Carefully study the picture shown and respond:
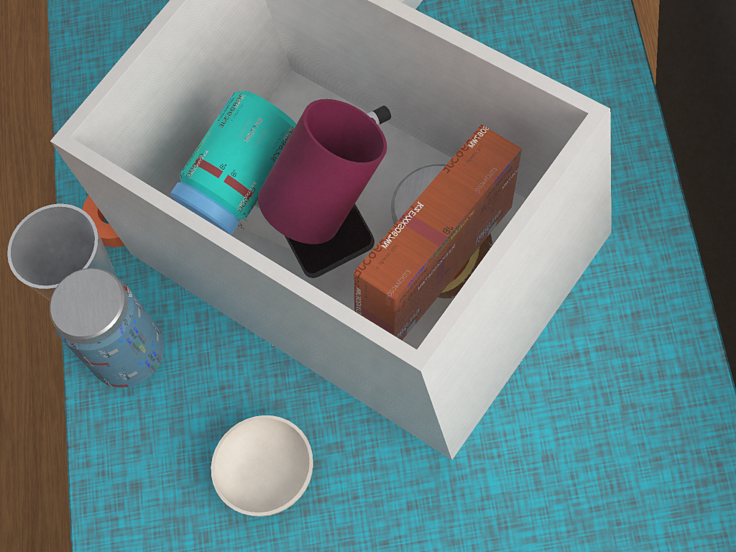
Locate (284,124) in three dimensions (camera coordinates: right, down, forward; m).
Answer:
(-0.072, -0.131, 1.230)

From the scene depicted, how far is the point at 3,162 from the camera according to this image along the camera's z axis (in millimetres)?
2367

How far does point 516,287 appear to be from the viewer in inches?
45.09

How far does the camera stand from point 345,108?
119.1 centimetres

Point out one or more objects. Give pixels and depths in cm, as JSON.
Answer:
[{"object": "box", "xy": [438, 233], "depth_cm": 112.3}]

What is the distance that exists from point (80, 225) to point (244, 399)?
222 mm

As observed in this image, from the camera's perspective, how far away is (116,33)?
149.6 cm

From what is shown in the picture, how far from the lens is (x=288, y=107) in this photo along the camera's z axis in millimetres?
1420

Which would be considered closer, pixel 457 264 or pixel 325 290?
pixel 457 264

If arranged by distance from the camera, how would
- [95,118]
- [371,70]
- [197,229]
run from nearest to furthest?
[197,229] → [95,118] → [371,70]

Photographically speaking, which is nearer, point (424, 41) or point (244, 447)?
point (424, 41)

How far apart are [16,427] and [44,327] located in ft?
0.541

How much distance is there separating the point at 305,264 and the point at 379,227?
0.119 metres

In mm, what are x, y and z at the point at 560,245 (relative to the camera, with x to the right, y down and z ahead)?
(161, -26, 1190)

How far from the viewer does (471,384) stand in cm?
117.8

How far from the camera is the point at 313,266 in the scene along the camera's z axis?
1.254 metres

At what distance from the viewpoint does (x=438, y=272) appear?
3.798 feet

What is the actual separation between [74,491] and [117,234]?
24.2 cm
